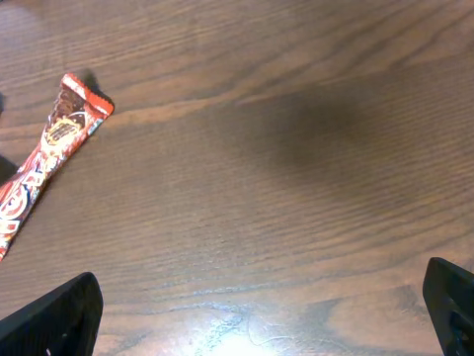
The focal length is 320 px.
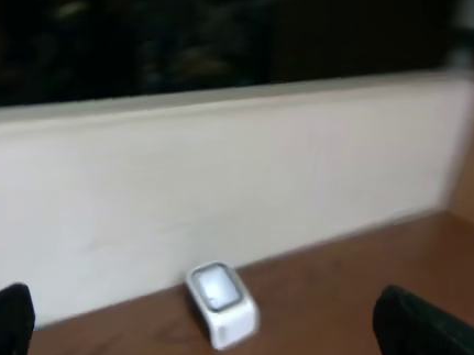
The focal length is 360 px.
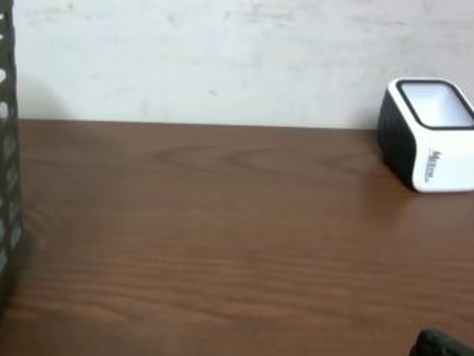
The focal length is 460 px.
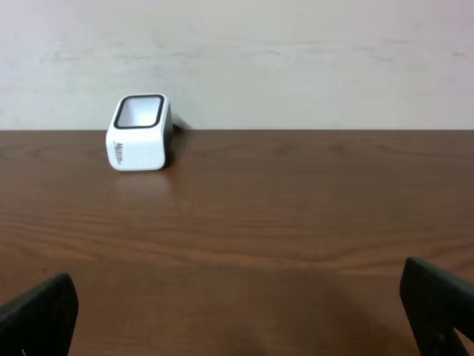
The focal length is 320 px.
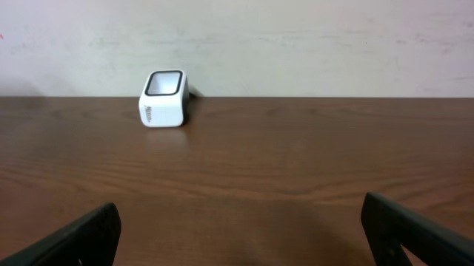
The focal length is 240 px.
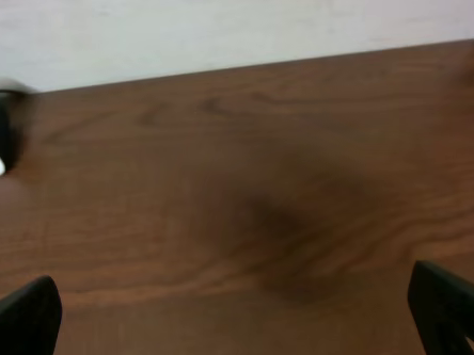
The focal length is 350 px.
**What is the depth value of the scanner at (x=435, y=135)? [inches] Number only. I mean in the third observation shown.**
19.0

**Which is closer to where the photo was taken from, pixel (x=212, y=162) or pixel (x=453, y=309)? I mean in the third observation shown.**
pixel (x=453, y=309)

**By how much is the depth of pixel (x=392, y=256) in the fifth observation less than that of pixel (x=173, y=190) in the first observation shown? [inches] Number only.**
8.3

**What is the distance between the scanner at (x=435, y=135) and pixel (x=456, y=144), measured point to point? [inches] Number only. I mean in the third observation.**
0.9

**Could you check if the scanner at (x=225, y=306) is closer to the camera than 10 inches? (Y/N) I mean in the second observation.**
N

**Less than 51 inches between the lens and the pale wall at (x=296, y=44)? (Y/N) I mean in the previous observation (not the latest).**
Y

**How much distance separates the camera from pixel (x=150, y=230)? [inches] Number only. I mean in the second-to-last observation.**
11.3

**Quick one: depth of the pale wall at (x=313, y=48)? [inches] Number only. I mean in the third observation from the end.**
21.1

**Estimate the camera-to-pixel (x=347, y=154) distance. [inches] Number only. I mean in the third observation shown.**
22.5

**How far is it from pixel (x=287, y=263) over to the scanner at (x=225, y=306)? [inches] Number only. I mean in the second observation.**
9.9

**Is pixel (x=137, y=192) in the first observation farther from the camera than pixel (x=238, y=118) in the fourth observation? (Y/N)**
N

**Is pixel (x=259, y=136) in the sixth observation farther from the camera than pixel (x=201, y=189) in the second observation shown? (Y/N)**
N

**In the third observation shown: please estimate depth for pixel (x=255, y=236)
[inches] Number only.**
16.1

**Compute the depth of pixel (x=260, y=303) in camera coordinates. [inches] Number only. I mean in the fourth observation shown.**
11.4

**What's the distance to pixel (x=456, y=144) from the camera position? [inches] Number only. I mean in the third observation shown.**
19.1

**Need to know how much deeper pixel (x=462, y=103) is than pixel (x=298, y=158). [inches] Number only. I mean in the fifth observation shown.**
5.8

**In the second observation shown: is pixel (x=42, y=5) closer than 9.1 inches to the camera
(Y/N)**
N

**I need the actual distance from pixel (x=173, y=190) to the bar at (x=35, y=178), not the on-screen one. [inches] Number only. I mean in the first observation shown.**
4.9

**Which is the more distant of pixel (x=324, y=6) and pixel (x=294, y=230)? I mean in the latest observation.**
pixel (x=324, y=6)

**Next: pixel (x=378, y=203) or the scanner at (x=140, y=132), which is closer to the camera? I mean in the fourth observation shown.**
pixel (x=378, y=203)

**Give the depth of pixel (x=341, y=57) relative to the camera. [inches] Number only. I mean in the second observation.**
30.7

